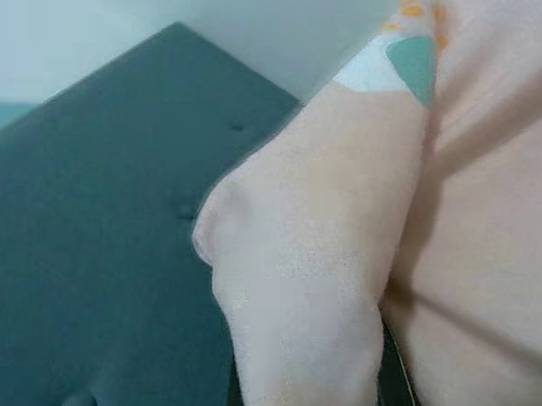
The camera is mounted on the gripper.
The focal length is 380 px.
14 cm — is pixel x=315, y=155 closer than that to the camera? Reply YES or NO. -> YES
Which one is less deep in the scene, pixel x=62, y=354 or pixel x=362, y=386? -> pixel x=362, y=386
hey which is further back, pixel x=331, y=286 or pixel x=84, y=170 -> pixel x=84, y=170
